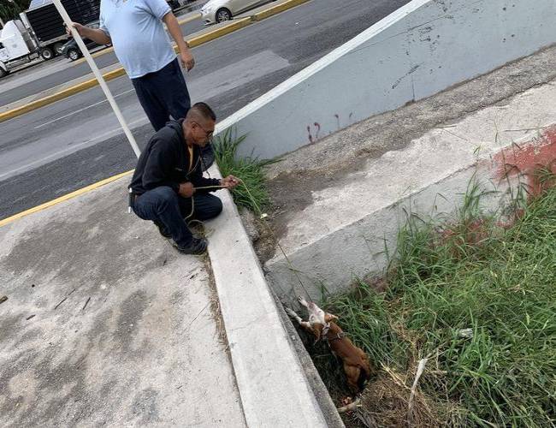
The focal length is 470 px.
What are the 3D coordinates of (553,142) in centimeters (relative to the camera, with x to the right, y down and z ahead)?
(223, -58, 382)

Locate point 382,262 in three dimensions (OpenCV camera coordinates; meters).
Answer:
(0.80, 0.37, 3.62)

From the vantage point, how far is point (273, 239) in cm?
347

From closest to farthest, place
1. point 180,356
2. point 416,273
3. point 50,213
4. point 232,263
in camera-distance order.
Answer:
point 180,356 < point 232,263 < point 416,273 < point 50,213

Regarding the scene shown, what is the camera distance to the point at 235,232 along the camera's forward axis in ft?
10.3

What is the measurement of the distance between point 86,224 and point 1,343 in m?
1.23

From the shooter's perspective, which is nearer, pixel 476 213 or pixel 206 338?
pixel 206 338

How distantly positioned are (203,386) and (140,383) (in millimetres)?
355

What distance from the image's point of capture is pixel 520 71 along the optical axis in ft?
15.3

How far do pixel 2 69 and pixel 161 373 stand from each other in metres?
22.9

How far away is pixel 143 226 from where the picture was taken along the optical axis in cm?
367

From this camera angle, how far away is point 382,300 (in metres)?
3.30

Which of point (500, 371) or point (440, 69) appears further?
point (440, 69)

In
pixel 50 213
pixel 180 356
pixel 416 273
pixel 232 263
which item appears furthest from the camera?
pixel 50 213

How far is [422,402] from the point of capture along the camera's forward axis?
2512 millimetres

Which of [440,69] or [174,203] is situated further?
[440,69]

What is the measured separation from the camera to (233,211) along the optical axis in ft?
11.1

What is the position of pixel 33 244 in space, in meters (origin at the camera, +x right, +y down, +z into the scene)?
(-2.02, 0.25, 3.91)

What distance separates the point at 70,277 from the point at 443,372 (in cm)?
253

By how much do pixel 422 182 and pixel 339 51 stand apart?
1.51 meters

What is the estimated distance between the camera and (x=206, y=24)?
45.6 ft

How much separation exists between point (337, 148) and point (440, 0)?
1.60 meters

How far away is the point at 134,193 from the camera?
10.3 feet
